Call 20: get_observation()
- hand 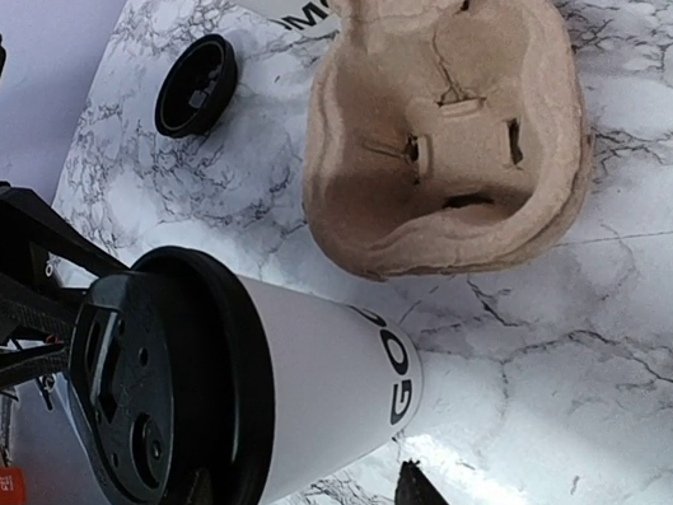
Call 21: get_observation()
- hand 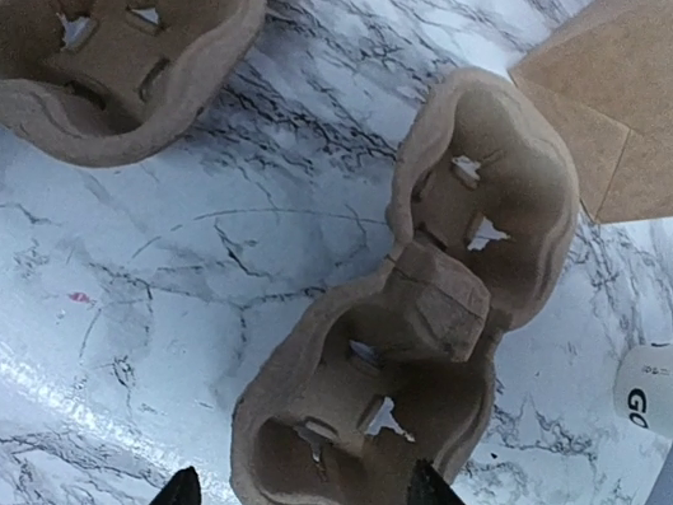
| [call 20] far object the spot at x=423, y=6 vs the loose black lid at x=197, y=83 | loose black lid at x=197, y=83 |
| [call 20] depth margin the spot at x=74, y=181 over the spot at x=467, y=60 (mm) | 360 |
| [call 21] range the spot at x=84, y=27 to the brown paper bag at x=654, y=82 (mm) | 272 |
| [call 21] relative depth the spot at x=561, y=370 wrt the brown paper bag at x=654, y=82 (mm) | 88 |
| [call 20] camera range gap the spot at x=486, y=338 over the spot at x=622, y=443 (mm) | 42 |
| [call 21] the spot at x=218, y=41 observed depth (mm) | 135 |
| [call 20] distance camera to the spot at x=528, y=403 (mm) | 154 |
